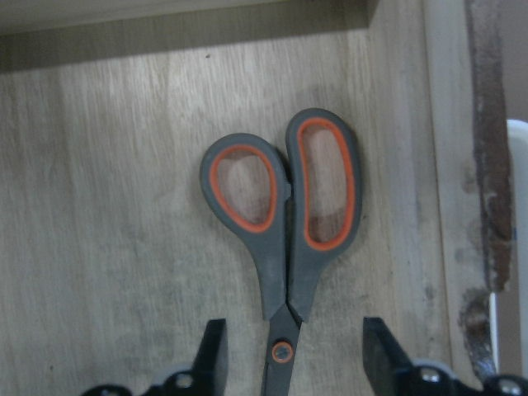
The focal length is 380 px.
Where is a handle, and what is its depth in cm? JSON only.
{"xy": [312, 255], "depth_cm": 18.5}
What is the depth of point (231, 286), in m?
0.20
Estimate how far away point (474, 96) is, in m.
0.12
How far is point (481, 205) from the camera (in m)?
0.13
